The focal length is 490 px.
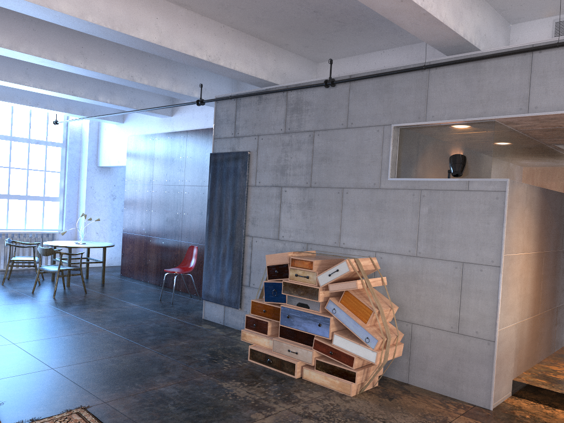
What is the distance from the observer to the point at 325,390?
4.77m

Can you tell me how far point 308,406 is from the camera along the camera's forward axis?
14.3 feet

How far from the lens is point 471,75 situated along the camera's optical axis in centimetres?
471

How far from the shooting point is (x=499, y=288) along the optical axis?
4488 mm

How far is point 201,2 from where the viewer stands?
540cm

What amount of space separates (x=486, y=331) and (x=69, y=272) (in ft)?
25.7

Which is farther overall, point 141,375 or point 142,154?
point 142,154

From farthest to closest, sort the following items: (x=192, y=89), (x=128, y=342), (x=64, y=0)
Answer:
1. (x=192, y=89)
2. (x=128, y=342)
3. (x=64, y=0)

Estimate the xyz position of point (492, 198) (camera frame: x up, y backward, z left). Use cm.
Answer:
(23, -455, -177)

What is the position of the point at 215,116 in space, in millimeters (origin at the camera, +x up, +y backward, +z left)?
(1584, -7311, 1308)

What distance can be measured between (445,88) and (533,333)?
2.84m

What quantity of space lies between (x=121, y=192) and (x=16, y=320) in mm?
6324

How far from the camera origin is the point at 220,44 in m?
6.00

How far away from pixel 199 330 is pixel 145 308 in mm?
1571

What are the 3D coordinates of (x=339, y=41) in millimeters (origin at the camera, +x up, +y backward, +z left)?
(2361, -6357, -470)

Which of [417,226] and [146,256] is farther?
[146,256]

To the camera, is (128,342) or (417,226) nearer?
(417,226)

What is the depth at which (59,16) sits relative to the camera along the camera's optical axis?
4696 millimetres

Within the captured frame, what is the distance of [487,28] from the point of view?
5017 mm

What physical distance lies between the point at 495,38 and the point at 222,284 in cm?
468

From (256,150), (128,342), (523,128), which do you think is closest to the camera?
(523,128)

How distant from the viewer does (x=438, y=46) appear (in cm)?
490

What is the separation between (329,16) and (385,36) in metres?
0.88
